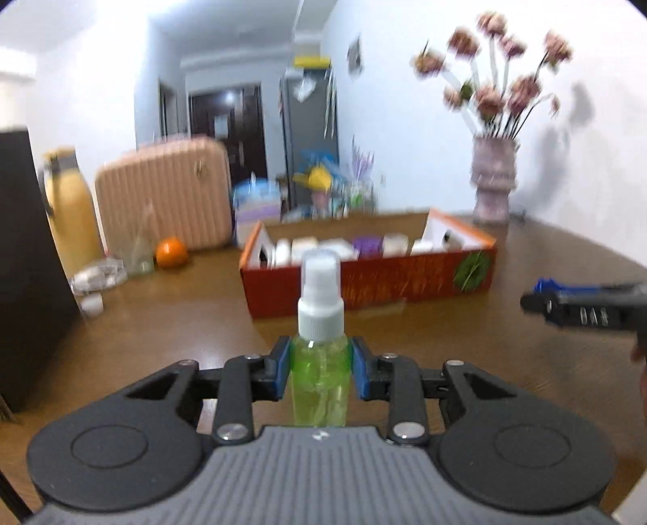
Q: Down or up in the picture: which way must the flower vase seen at (495,154) go to end up at the red cardboard box seen at (436,274)?
A: Down.
Q: hey, quick one: if someone slid the red cardboard box seen at (436,274) over to the flower vase seen at (495,154), would it be getting closer to the camera or farther from it?
A: Farther.
Q: Is the white cap seen at (320,303) broader than 3 cm? (Y/N)
A: N.
Q: Could you check if the red cardboard box seen at (436,274) is to the left or right of the pink suitcase seen at (180,181) in this image?
A: Right.
